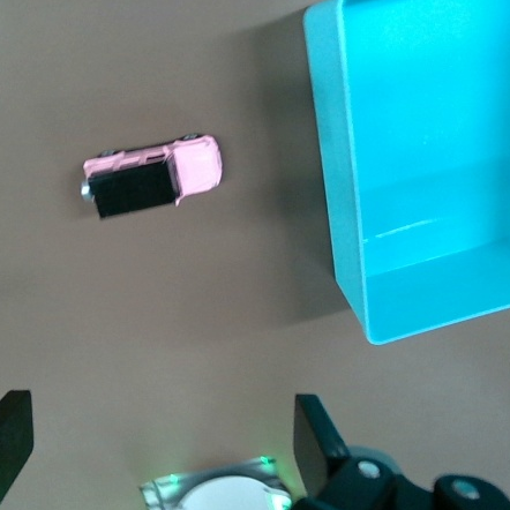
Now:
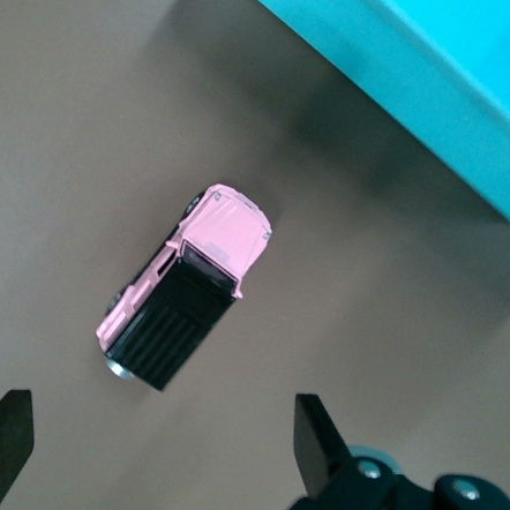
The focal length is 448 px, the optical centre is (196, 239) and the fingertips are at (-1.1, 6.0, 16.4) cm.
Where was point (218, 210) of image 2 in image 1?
[200, 152]
